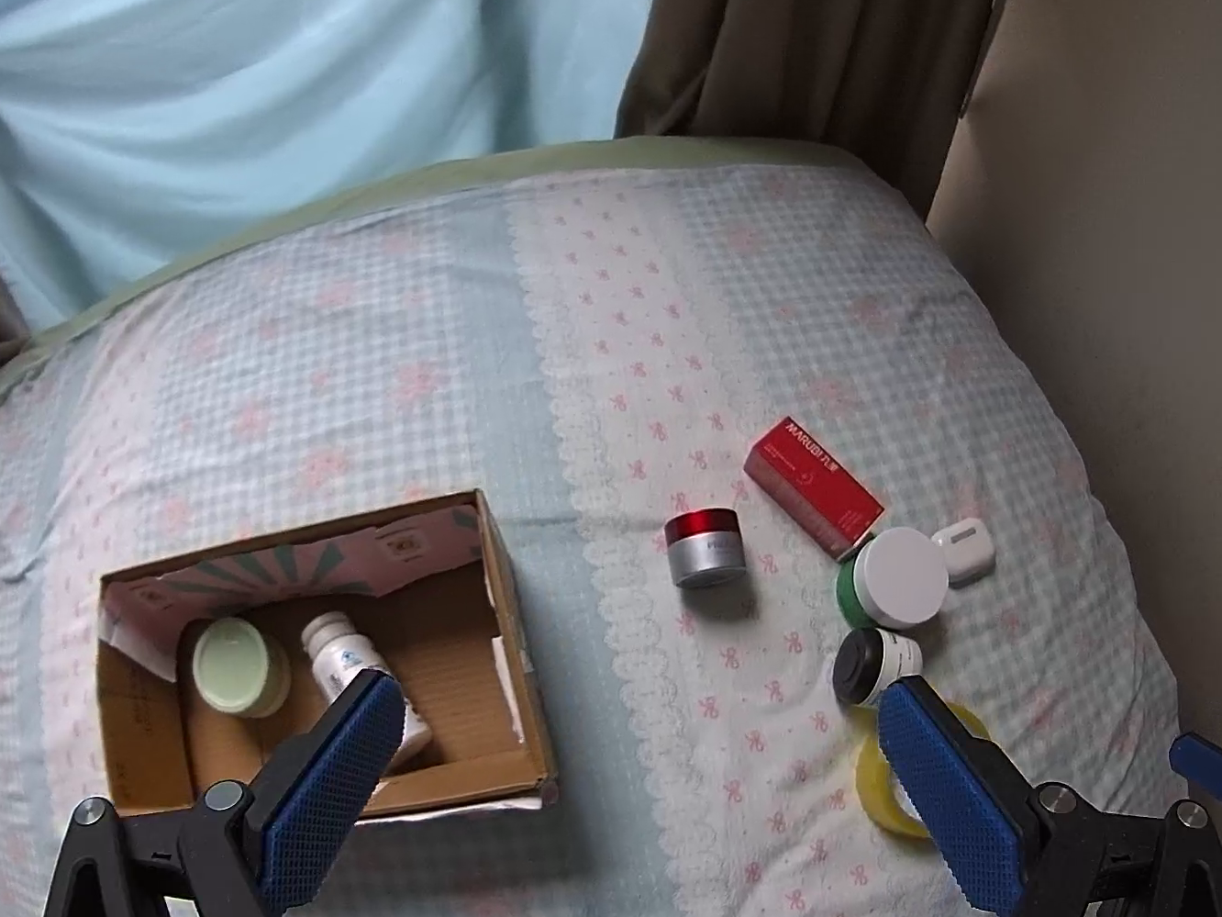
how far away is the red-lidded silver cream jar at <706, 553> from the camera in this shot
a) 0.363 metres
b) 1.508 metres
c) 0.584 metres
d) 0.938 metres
a

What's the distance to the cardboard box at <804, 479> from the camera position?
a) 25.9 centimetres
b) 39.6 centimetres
b

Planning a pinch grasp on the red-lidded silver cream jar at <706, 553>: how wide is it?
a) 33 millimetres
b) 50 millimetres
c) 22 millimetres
b

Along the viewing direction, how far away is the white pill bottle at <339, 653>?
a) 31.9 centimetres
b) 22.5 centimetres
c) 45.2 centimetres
a

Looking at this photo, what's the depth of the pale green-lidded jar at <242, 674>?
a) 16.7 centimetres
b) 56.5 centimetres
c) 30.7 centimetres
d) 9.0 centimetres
c

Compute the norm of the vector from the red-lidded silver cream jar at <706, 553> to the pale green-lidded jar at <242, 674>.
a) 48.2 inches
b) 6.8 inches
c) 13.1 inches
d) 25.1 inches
c

